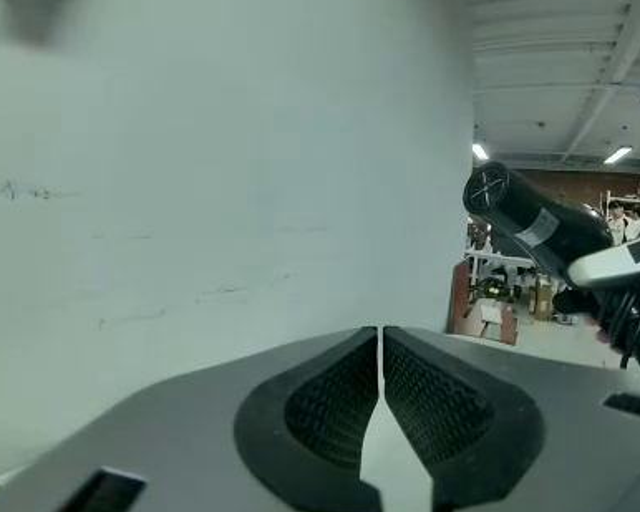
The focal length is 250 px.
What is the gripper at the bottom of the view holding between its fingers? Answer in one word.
Nothing
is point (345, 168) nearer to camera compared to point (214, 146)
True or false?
false
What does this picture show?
A gripper with two dark textured fingers faces a scuffed white surface, with a black hair dryer to the right and a cluttered workspace in the background.
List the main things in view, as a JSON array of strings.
["gripper", "white wall or panel", "black hair dryer", "ceiling lights", "shelving", "people in the background"]
